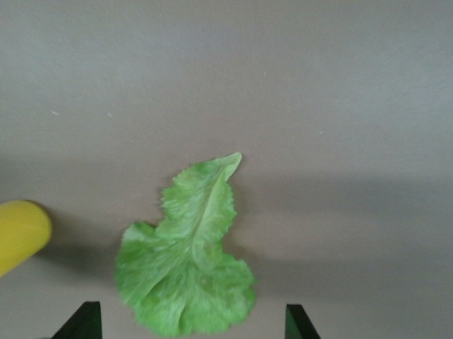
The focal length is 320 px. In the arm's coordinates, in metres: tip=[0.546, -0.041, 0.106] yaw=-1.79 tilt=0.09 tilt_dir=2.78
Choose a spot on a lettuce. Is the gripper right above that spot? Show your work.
Lettuce: at (185, 260)
Going straight down, the gripper lands at: (203, 250)
Gap right in the image ≈ -0.015 m
Gap up in the image ≈ -0.014 m
Image right, in the arm's axes = (cos(yaw), sin(yaw)) = (cos(-1.79), sin(-1.79)) = (-0.217, -0.976)
Image up, in the arm's axes = (-sin(yaw), cos(yaw)) = (0.976, -0.217)
Move = gap right × image right + gap up × image up = -0.015 × (-0.217, -0.976) + (-0.014) × (0.976, -0.217) = (-0.010, 0.018) m
New position = tip + move = (0.546, -0.041) + (-0.010, 0.018) = (0.536, -0.023) m
Length of the move = √((-0.010)² + 0.018²) = 0.021 m
Lined up (within 0.02 m)? 0.021 ≥ 0.02, so no
